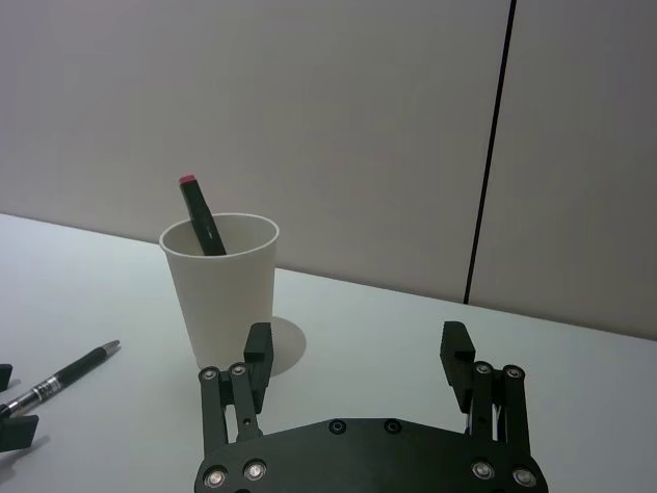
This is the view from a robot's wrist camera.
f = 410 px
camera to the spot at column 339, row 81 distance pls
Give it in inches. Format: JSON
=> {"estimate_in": 15.9}
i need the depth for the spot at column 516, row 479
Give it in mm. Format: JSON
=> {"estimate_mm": 101}
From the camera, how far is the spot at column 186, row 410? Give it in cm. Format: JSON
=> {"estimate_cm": 29.8}
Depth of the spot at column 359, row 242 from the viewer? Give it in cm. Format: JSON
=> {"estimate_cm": 46.6}
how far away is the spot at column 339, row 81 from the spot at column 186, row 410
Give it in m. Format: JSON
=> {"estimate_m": 0.323}
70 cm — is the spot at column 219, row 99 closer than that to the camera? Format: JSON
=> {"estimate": true}
